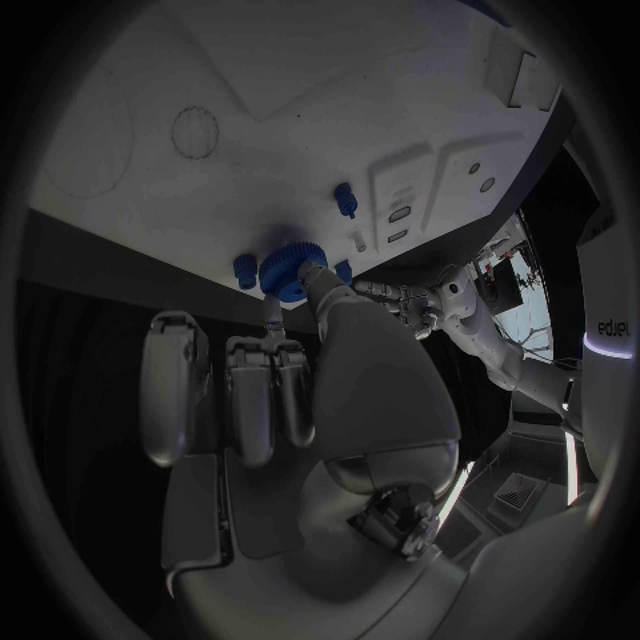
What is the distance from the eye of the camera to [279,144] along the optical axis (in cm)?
7.9

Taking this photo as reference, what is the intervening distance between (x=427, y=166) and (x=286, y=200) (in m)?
0.113

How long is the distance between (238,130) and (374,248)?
191mm

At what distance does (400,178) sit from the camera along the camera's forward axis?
0.113 m

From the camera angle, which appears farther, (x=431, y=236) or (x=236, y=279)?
(x=431, y=236)

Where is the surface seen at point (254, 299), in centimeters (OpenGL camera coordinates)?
(-8.6, 2.2, -24.0)

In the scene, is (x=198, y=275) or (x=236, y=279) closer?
(x=198, y=275)

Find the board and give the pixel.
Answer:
(160, 80)

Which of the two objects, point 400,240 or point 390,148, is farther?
point 400,240

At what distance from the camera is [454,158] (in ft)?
0.316

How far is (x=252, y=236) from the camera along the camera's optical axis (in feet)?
0.441

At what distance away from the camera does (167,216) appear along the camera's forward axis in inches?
3.29

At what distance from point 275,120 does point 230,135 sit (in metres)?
0.023

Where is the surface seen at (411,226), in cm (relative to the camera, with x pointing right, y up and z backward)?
(10.8, 8.4, -17.5)

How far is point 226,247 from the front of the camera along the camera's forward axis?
5.18 inches

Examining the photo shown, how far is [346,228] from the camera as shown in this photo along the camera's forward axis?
0.166 metres

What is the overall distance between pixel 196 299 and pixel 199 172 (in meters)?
0.143

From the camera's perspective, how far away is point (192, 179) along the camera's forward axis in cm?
7.4
